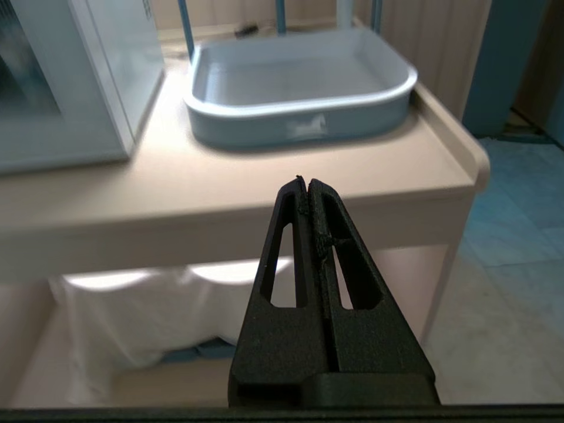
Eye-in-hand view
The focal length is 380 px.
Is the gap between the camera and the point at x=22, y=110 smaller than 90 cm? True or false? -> True
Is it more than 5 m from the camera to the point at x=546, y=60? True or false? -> False
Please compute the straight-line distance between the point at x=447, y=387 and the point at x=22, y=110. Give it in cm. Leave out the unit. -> 125.5
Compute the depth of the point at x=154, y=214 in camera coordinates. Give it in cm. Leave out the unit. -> 43.8
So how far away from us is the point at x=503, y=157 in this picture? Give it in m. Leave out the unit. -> 2.003
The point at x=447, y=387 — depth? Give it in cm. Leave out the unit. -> 115.7
